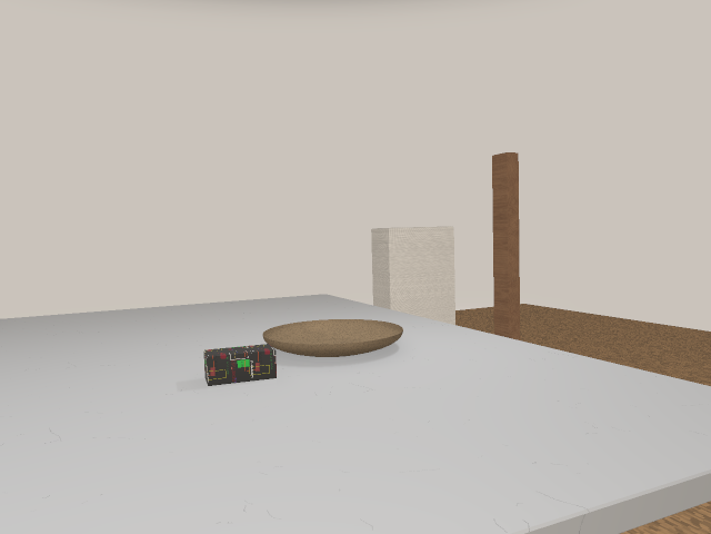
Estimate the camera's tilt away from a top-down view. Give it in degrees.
86°

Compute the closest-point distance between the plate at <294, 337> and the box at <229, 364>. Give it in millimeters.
56 millimeters

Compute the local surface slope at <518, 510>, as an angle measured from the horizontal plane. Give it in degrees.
0°

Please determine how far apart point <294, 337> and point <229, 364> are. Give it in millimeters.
319 millimeters

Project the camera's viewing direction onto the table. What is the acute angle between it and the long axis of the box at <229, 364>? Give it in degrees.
70°

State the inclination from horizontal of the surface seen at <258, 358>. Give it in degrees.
90°

